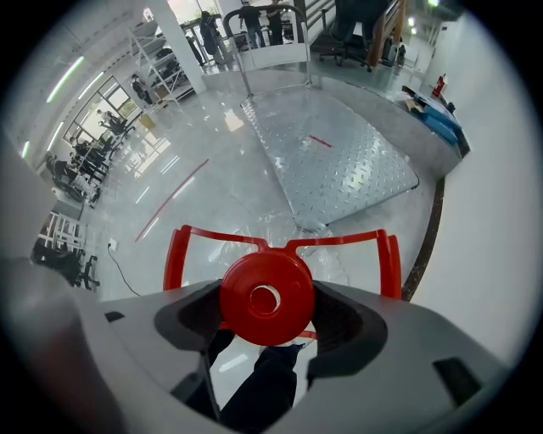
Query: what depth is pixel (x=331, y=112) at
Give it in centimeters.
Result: about 57.3 centimeters
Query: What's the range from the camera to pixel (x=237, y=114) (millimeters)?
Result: about 1022 millimeters
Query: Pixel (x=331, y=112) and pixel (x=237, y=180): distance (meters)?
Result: about 0.690 meters
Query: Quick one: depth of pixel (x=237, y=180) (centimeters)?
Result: about 73.9 centimeters
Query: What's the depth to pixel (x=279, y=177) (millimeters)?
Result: about 474 millimeters
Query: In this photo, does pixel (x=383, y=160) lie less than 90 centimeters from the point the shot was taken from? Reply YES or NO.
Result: YES
